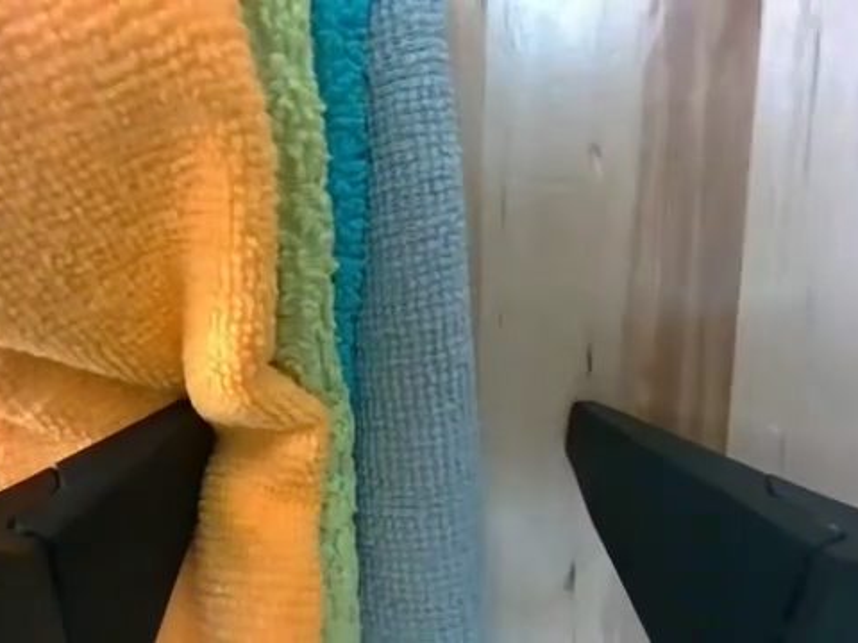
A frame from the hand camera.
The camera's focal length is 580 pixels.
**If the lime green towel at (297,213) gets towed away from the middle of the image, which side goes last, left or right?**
right

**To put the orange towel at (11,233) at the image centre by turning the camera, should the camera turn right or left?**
left

